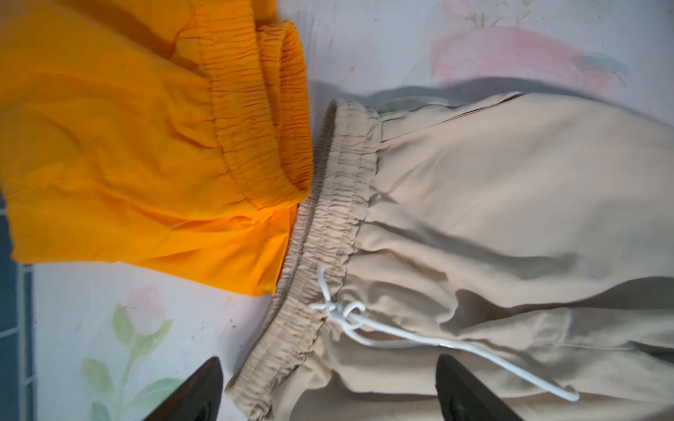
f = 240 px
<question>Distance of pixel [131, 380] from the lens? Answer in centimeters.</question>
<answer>23.5</answer>
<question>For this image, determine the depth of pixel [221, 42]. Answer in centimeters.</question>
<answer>16.8</answer>
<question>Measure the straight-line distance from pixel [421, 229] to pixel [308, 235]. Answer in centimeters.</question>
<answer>10.9</answer>
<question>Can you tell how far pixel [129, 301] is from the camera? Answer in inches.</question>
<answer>9.1</answer>
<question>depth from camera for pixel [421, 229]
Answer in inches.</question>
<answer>9.0</answer>
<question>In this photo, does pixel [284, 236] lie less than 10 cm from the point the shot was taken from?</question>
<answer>nope</answer>
